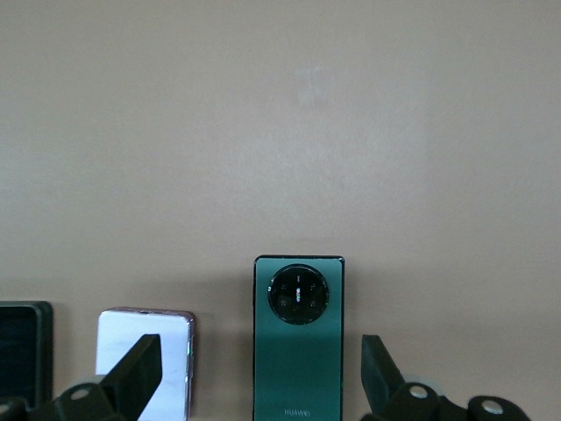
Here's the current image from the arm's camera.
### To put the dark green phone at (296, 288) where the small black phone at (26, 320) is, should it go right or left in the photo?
left

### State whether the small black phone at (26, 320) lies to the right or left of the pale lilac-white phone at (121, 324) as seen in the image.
left

